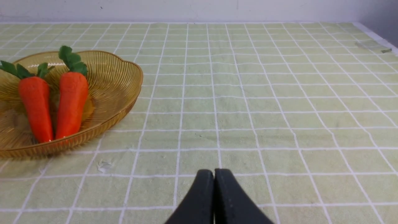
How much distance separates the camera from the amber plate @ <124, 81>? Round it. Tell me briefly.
45 centimeters, roughly.
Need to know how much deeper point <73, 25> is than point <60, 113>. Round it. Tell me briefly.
Around 36 centimeters, I think.
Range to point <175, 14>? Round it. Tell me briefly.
Close to 74 centimeters.
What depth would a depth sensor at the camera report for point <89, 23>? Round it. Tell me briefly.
Looks like 72 centimeters.
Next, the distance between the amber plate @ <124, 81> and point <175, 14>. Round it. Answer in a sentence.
It comes to 36 centimeters.
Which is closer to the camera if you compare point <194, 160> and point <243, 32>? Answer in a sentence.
The nearer one is point <194, 160>.
